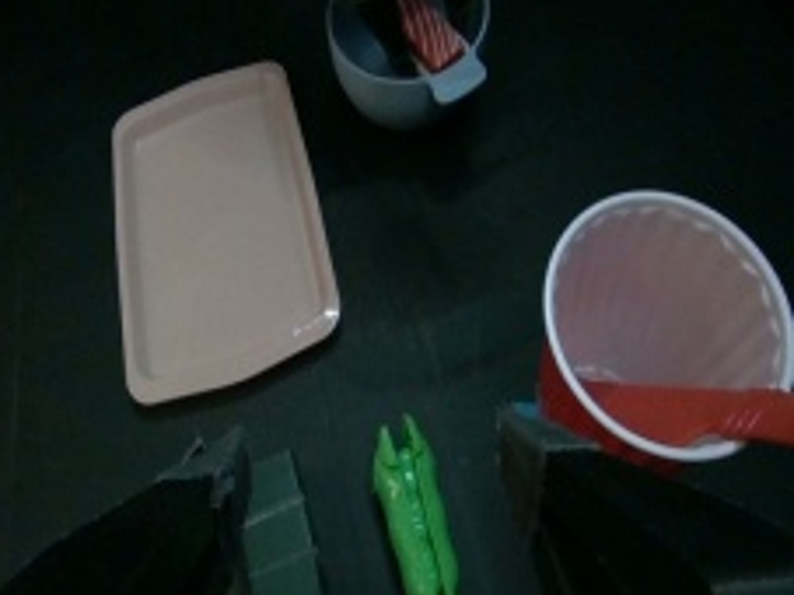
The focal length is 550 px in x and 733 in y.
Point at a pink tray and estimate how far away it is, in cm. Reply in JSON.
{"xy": [222, 225], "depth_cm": 42.1}
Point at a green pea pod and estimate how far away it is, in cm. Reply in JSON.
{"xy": [417, 526], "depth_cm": 29.8}
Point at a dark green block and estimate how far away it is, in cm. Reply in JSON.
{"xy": [285, 575], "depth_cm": 28.3}
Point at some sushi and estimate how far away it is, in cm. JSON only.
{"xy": [424, 15], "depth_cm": 37.9}
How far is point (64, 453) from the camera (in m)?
0.361
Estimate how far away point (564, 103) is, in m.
0.442
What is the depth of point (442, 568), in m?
0.287
